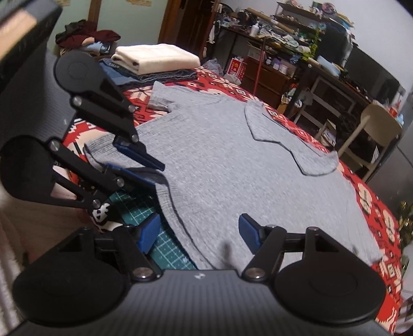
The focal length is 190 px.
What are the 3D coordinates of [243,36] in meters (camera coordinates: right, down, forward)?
(0.491, -1.470, 1.698)

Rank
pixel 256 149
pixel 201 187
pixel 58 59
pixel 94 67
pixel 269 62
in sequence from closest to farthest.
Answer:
1. pixel 58 59
2. pixel 94 67
3. pixel 201 187
4. pixel 256 149
5. pixel 269 62

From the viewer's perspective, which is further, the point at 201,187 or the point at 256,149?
the point at 256,149

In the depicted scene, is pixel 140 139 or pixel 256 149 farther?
pixel 256 149

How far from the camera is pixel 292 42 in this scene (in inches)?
53.09

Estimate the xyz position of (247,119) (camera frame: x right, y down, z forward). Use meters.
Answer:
(0.108, -0.113, 0.411)

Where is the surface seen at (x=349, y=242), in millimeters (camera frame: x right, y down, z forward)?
(238, 116, 218)

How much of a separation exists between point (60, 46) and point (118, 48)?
0.897 meters

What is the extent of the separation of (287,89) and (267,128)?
154.0 centimetres

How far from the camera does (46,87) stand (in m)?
0.098

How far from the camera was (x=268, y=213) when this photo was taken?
0.768 ft

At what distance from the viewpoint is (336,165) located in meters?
0.378

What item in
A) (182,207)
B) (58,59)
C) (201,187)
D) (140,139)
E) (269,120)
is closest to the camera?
(58,59)

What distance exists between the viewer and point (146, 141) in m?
0.268

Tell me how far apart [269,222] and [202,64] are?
2.217 m

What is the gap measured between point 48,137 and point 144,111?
24.6cm

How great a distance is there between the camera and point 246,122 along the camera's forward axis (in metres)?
0.403

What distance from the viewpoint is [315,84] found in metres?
1.491

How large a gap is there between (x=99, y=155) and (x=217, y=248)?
0.179 m

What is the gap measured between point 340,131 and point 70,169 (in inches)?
45.88

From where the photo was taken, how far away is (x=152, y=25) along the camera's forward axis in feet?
4.536

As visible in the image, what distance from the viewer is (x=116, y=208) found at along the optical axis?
0.614 ft

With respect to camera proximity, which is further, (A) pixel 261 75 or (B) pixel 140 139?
(A) pixel 261 75
